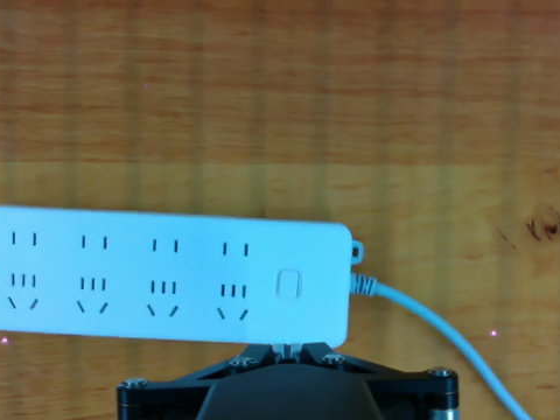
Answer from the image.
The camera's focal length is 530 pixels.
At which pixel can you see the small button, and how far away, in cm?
(287, 286), 30.9 centimetres
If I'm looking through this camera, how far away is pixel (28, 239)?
31.4 centimetres.
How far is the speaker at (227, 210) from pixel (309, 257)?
I can't find the speaker in this picture.
